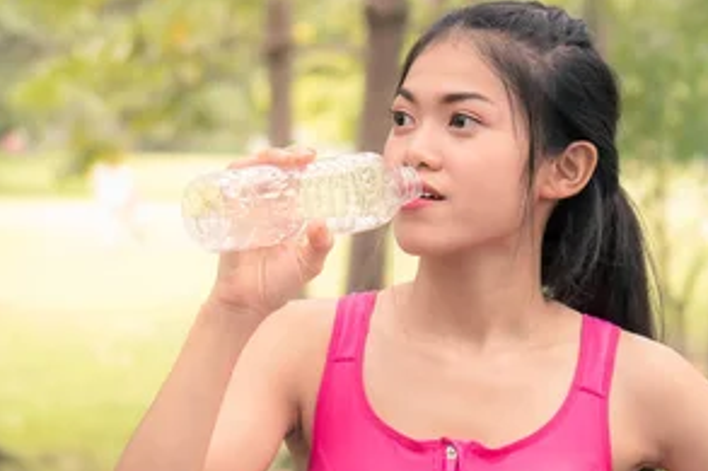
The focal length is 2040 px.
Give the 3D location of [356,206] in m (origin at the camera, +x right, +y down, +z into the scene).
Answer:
(0.00, -0.04, 3.07)

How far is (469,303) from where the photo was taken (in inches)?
112

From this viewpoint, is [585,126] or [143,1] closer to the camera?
[585,126]

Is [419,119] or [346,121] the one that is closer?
[419,119]

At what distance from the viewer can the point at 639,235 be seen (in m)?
3.02

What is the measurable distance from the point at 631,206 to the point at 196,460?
2.80ft

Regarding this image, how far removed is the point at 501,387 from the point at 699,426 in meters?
0.27

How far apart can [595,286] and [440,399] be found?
0.36 m

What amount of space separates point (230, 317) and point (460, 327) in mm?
436

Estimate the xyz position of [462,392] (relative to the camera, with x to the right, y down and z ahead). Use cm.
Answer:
(15, 21, 277)

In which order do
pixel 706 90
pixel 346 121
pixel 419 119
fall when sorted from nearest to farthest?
pixel 419 119 < pixel 706 90 < pixel 346 121

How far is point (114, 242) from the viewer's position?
4480cm

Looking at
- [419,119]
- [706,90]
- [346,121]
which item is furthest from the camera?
[346,121]

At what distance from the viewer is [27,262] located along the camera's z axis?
39963 mm

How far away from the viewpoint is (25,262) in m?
39.9

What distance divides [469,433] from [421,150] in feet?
1.25

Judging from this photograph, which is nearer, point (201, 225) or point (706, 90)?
point (201, 225)

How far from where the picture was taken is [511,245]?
9.36ft

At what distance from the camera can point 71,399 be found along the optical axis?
21.9 m

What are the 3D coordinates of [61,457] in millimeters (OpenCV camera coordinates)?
(-2529, 1922, 17540)

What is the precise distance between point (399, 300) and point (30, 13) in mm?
17015

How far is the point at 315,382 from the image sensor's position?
2797mm

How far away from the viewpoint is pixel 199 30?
18.3 m
